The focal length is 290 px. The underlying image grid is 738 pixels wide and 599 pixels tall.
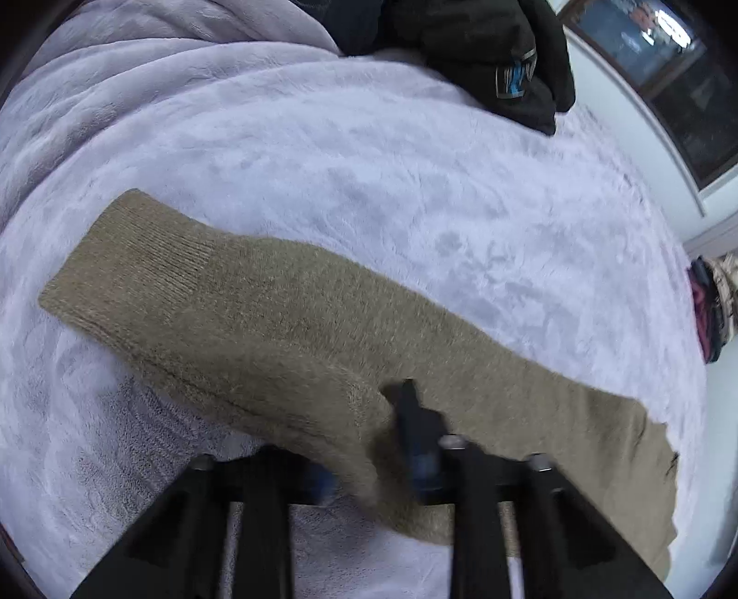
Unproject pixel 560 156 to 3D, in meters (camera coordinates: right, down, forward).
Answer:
(0.274, -0.211, 0.306)

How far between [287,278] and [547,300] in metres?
0.175

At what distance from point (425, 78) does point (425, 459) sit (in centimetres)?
35.1

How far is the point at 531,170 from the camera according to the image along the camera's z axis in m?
0.246

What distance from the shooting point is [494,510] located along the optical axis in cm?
4.7

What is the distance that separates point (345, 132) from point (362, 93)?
0.073 m

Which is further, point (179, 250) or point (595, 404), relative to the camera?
point (595, 404)

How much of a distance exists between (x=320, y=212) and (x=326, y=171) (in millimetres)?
28

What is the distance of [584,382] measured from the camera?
16.5 centimetres

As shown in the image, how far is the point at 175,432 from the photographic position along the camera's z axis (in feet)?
0.296

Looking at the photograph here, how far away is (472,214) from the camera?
18.1 cm

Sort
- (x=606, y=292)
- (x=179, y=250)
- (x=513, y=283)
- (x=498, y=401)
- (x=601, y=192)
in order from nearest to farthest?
(x=179, y=250), (x=498, y=401), (x=513, y=283), (x=606, y=292), (x=601, y=192)

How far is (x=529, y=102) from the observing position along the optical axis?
11.26 inches

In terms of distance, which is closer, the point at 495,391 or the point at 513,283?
the point at 495,391

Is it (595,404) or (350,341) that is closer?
(350,341)

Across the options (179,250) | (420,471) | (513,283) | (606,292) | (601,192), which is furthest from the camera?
(601,192)

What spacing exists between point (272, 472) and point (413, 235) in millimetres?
135

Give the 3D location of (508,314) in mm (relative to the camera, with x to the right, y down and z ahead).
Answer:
(85, 9, 160)

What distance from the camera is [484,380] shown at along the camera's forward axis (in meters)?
0.135

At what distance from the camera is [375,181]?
16.0 centimetres

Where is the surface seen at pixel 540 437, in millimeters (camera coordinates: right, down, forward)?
(104, 82, 134)

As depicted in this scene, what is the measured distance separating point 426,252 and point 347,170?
0.066m

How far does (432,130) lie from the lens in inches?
8.15
